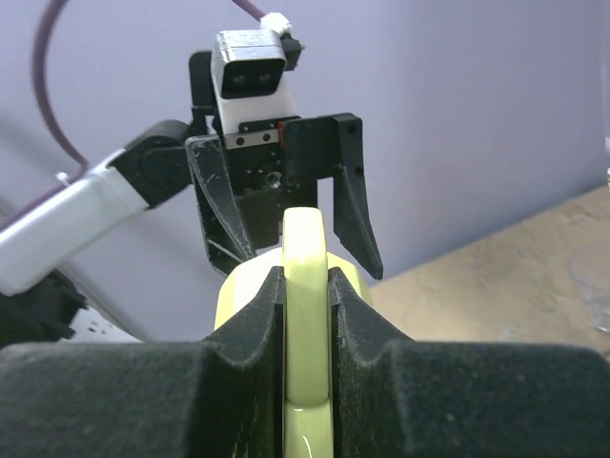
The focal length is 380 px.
Which is farther away in this picture, the spot at (571, 263) or the spot at (281, 47)?
Options: the spot at (281, 47) | the spot at (571, 263)
Answer: the spot at (571, 263)
Compute the depth of the spot at (376, 235) in camera coordinates.
Options: 135.4 cm | 41.6 cm | 244.4 cm | 75.0 cm
Answer: 75.0 cm
Which one is farther, camera-wise: the spot at (197, 48) or the spot at (280, 80)?
Options: the spot at (197, 48) | the spot at (280, 80)
Answer: the spot at (197, 48)
